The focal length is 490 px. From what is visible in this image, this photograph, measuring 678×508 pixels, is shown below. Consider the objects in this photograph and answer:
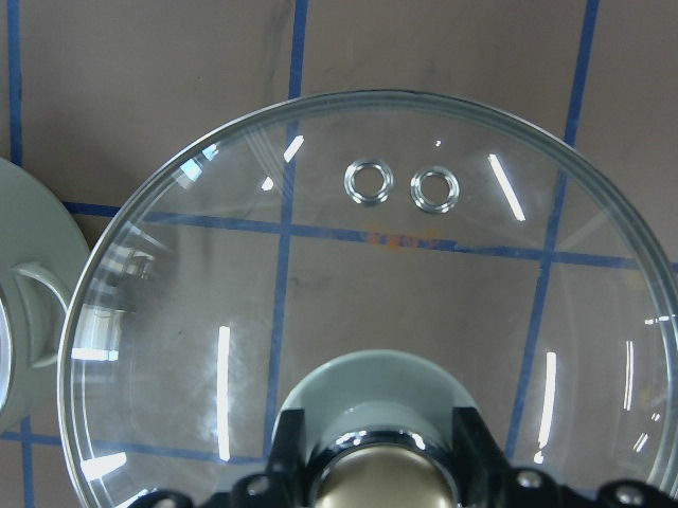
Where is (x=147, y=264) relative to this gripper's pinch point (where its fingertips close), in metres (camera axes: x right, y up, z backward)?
(-0.091, 0.055, -0.038)

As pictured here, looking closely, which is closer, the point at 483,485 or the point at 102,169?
the point at 483,485

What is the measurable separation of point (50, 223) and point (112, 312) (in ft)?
0.781

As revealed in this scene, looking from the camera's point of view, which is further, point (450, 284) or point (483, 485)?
point (450, 284)

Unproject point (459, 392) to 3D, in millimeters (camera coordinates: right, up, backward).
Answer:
(35, -44, -153)

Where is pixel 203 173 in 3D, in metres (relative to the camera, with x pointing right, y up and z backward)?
(-0.054, 0.030, -0.186)

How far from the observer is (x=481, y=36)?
40.4cm

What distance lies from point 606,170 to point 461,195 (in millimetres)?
266

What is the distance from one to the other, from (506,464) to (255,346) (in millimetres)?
289

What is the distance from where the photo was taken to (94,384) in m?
0.194

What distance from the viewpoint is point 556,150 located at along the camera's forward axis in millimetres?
174

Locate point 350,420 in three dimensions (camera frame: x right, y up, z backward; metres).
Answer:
(0.001, -0.048, -0.139)

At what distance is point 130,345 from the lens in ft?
0.680

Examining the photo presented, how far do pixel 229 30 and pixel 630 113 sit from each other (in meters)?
0.346

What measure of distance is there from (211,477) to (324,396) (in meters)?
0.134

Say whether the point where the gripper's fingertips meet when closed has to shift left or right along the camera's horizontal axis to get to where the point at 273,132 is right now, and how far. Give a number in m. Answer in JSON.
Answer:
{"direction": "left", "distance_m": 0.038}

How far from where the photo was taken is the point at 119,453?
0.203 meters

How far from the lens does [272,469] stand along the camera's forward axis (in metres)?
0.119

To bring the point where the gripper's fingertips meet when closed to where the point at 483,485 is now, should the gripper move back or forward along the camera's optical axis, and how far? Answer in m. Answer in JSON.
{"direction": "back", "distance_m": 0.038}

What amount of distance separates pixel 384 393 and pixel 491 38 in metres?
0.355

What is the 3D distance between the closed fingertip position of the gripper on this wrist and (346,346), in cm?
28.5

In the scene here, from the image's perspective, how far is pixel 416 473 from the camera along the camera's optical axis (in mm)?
127

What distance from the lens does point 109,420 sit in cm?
20.1

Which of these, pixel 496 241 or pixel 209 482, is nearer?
pixel 209 482

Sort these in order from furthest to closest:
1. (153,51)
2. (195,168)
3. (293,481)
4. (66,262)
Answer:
(153,51), (66,262), (195,168), (293,481)

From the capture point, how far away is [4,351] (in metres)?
0.328

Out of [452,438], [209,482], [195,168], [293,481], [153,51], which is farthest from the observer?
[153,51]
